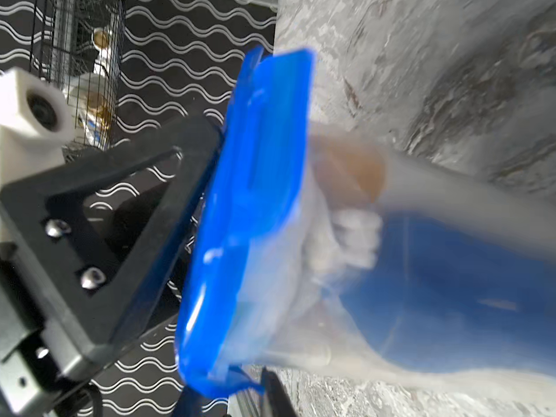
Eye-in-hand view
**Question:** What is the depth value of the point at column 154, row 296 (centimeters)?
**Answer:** 9.4 cm

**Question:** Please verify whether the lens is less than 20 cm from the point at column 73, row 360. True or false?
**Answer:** true

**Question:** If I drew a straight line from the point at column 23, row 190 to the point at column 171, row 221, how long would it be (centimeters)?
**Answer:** 5.2 cm

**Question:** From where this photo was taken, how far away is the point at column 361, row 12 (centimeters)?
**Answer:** 30.5 cm

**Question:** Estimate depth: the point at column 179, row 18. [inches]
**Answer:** 22.6 in

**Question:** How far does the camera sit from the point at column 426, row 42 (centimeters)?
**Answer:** 22.3 cm

